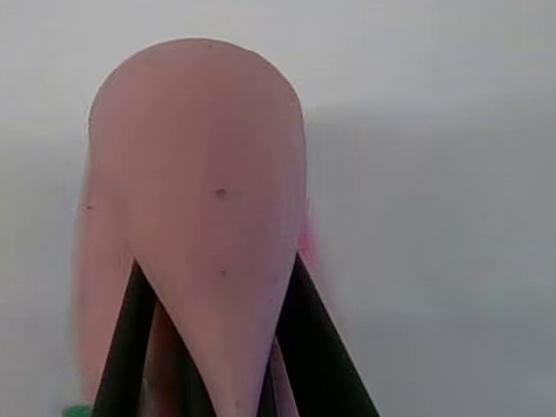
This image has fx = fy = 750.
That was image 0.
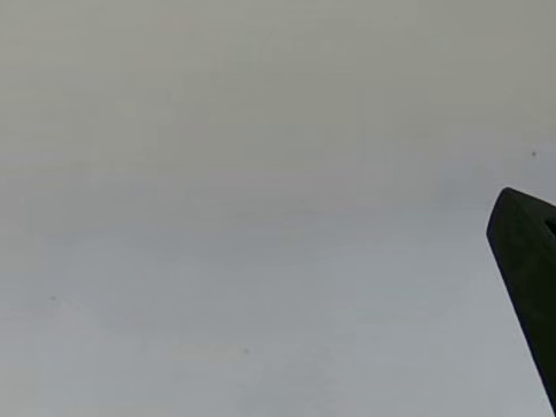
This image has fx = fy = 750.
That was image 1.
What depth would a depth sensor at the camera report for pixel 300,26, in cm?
50.2
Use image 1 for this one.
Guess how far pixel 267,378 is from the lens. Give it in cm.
31.8
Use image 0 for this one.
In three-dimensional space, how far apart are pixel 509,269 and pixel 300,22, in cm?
9.2
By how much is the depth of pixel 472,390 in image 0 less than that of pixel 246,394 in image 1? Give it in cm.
8.0
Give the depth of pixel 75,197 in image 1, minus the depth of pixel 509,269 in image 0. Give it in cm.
13.3
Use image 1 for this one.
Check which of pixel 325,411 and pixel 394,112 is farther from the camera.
pixel 394,112
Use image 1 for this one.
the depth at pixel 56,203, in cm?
35.9
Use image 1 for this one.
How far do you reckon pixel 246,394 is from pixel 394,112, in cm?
21.1
